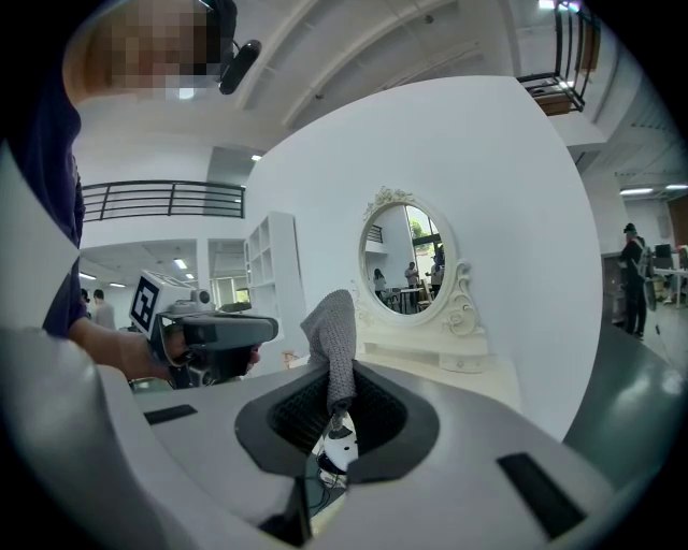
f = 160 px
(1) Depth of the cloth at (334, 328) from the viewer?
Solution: 111mm
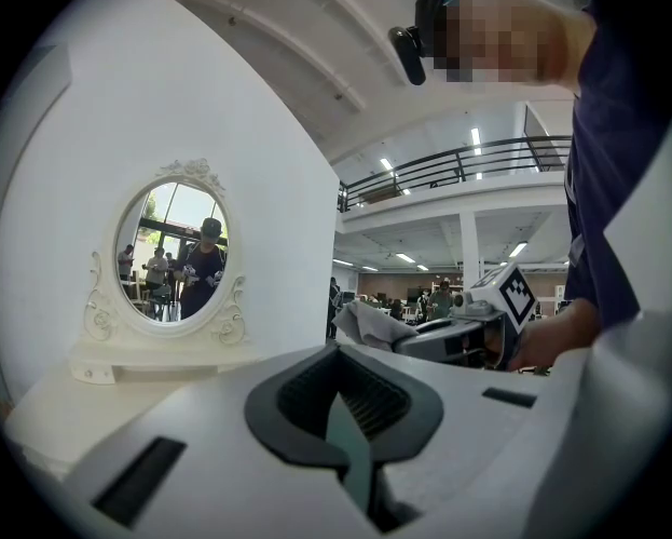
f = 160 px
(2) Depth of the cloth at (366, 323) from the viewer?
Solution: 187mm
